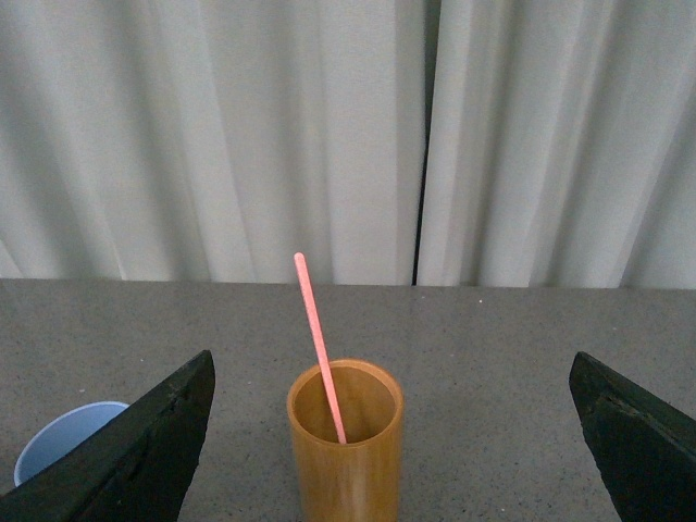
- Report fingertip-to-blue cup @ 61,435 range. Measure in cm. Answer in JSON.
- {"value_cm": 32.4}
